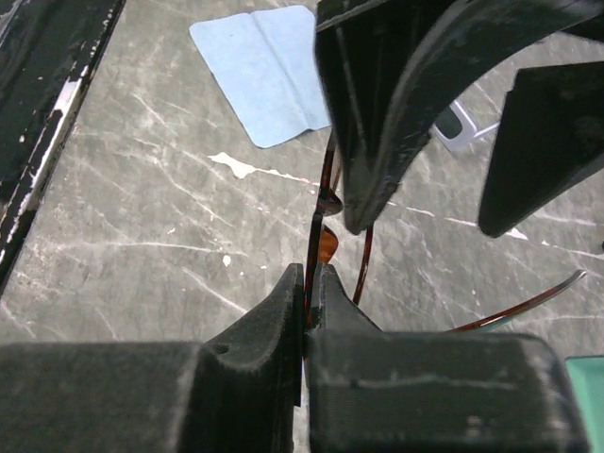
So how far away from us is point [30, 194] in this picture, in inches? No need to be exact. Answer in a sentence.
Point [30, 194] sits 12 in from the camera.
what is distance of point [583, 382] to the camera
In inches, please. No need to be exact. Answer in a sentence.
From the viewpoint of this photo, point [583, 382] is 13 in away.
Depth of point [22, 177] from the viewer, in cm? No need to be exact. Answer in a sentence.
Along the camera's viewing axis, point [22, 177] is 30 cm out.
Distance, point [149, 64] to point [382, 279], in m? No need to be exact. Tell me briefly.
Straight-line distance, point [149, 64] to point [382, 279]: 0.27 m.
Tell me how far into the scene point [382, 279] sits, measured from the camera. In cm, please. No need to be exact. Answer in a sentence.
Seen from the camera, point [382, 279] lies at a depth of 35 cm.
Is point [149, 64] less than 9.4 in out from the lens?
no
